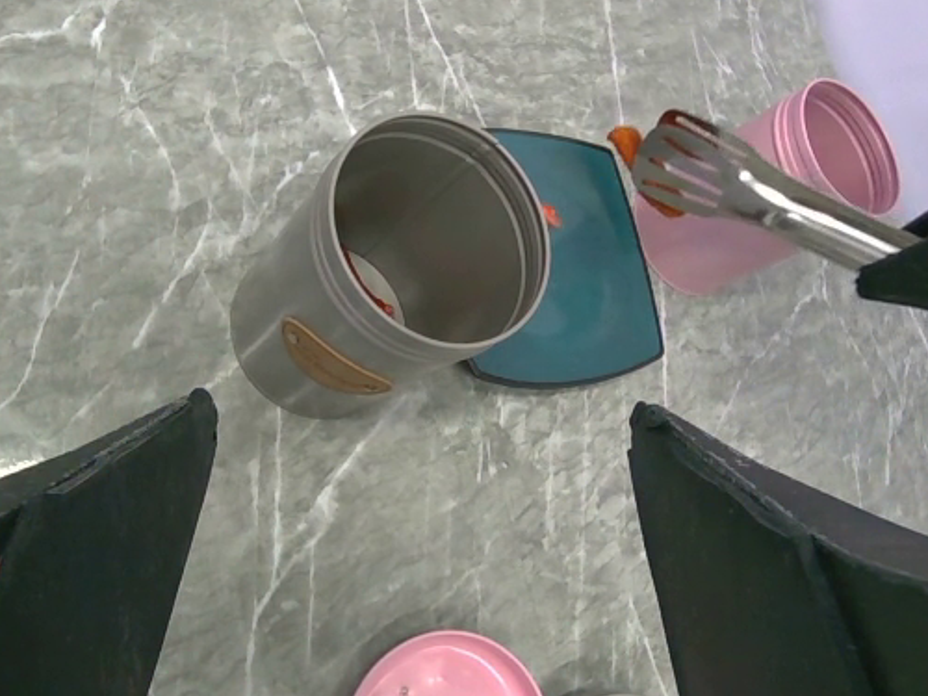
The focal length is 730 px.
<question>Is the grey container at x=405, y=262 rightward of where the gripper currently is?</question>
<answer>Nope.</answer>
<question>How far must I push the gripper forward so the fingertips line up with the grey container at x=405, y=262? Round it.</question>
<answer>Looks like 22 centimeters.</answer>
